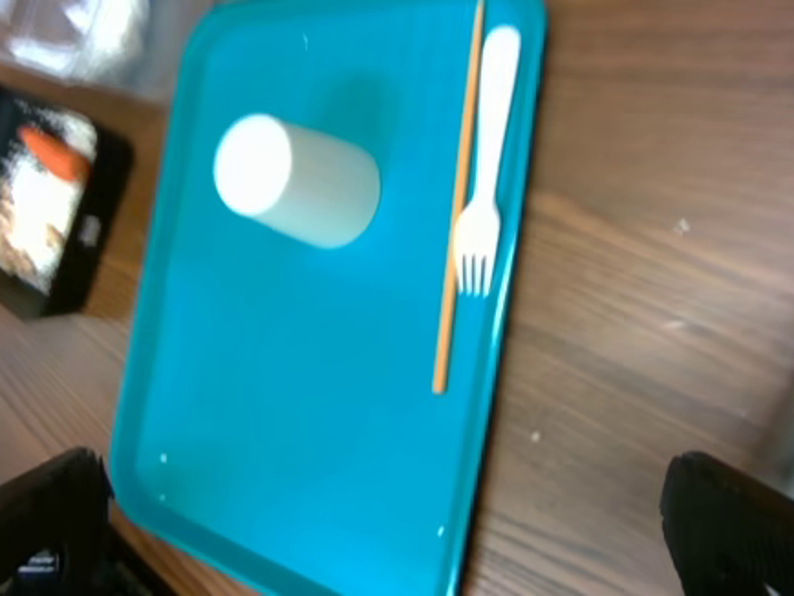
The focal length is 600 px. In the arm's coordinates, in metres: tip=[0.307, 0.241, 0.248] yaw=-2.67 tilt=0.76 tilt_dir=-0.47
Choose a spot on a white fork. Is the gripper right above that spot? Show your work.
White fork: pixel (476, 227)
Spot straight below the gripper: (617, 398)
Gap right in the image ~ -0.072 m
Gap up in the image ~ 0.096 m
Image right, in the arm's axes = (cos(yaw), sin(yaw)) = (cos(-2.67), sin(-2.67)) = (-0.891, -0.454)
Image up, in the arm's axes = (-sin(yaw), cos(yaw)) = (0.454, -0.891)
Move = gap right * image right + gap up * image up = -0.072 * (-0.891, -0.454) + 0.096 * (0.454, -0.891) = (0.108, -0.053) m
New position = tip + move = (0.307, 0.241) + (0.108, -0.053) = (0.415, 0.188) m
Distance to move = sqrt(0.108**2 + (-0.053)**2) = 0.120 m
Lined up (within 0.02 m)? 0.120 >= 0.02, so no
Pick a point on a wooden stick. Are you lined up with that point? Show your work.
Wooden stick: pixel (476, 31)
Spot straight below the gripper: (617, 398)
Gap right in the image ~ -0.070 m
Gap up in the image ~ 0.220 m
Image right, in the arm's axes = (cos(yaw), sin(yaw)) = (cos(-2.67), sin(-2.67)) = (-0.891, -0.454)
Image up, in the arm's axes = (-sin(yaw), cos(yaw)) = (0.454, -0.891)
Move = gap right * image right + gap up * image up = -0.070 * (-0.891, -0.454) + 0.220 * (0.454, -0.891) = (0.162, -0.164) m
New position = tip + move = (0.307, 0.241) + (0.162, -0.164) = (0.469, 0.077) m
Distance to move = sqrt(0.162**2 + (-0.164)**2) = 0.231 m
Lined up (within 0.02 m)? 0.231 >= 0.02, so no
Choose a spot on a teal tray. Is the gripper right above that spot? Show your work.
Teal tray: pixel (293, 457)
Spot straight below the gripper: (617, 398)
Gap right in the image ~ -0.208 m
Gap up in the image ~ -0.048 m
Image right, in the arm's axes = (cos(yaw), sin(yaw)) = (cos(-2.67), sin(-2.67)) = (-0.891, -0.454)
Image up, in the arm's axes = (-sin(yaw), cos(yaw)) = (0.454, -0.891)
Move = gap right * image right + gap up * image up = -0.208 * (-0.891, -0.454) + (-0.048) * (0.454, -0.891) = (0.164, 0.137) m
New position = tip + move = (0.307, 0.241) + (0.164, 0.137) = (0.471, 0.378) m
Distance to move = sqrt(0.164**2 + 0.137**2) = 0.214 m
Lined up (within 0.02 m)? 0.214 >= 0.02, so no
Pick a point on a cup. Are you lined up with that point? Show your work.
Cup: pixel (299, 181)
Spot straight below the gripper: (617, 398)
Gap right in the image ~ -0.150 m
Gap up in the image ~ 0.117 m
Image right, in the arm's axes = (cos(yaw), sin(yaw)) = (cos(-2.67), sin(-2.67)) = (-0.891, -0.454)
Image up, in the arm's axes = (-sin(yaw), cos(yaw)) = (0.454, -0.891)
Move = gap right * image right + gap up * image up = -0.150 * (-0.891, -0.454) + 0.117 * (0.454, -0.891) = (0.187, -0.036) m
New position = tip + move = (0.307, 0.241) + (0.187, -0.036) = (0.494, 0.205) m
Distance to move = sqrt(0.187**2 + (-0.036)**2) = 0.190 m
Lined up (within 0.02 m)? 0.190 >= 0.02, so no
